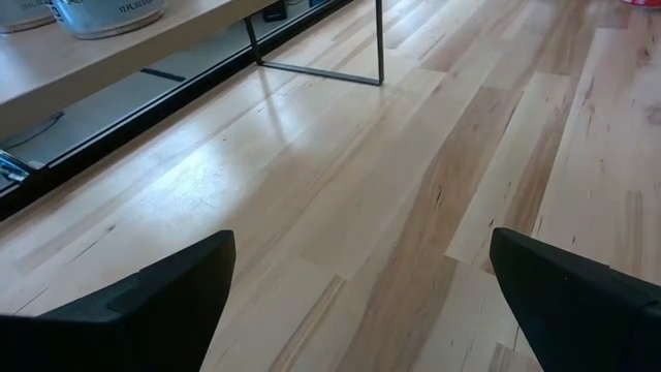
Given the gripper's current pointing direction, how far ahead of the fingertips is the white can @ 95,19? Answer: 93 millimetres.
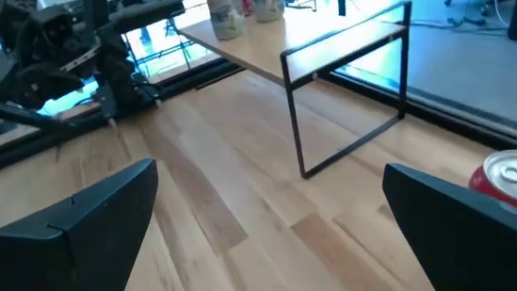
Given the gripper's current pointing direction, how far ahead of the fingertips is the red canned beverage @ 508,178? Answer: 84 millimetres.
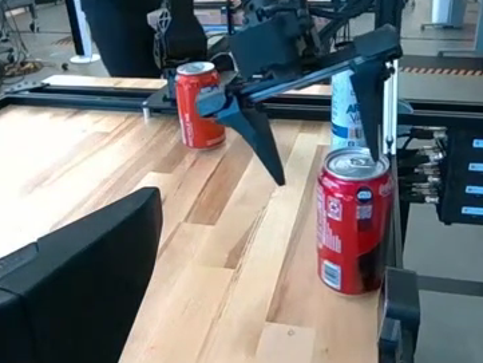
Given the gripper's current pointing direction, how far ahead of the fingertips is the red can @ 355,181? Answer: 216 millimetres.
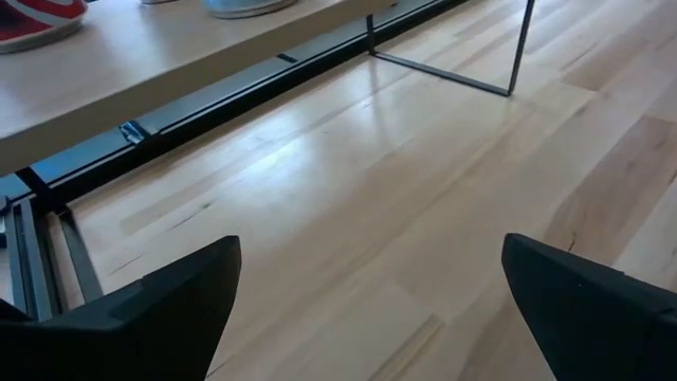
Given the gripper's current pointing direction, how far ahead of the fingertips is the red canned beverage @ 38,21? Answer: 98 millimetres.
